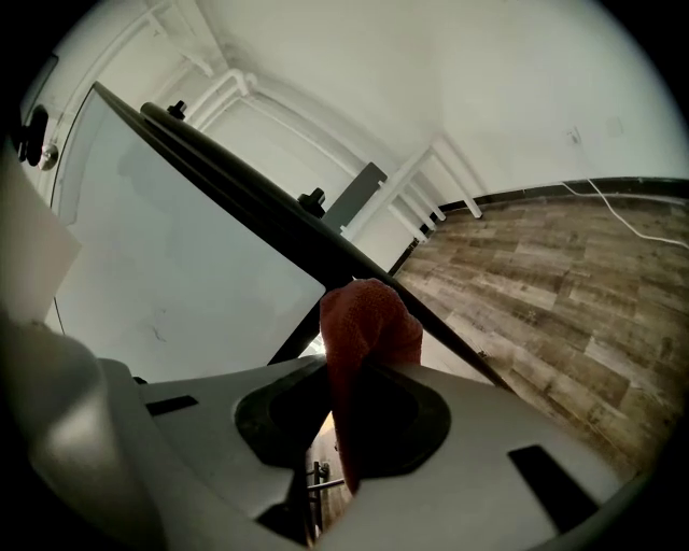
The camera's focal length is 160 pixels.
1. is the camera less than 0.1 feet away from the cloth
no
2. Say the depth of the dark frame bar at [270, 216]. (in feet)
0.4
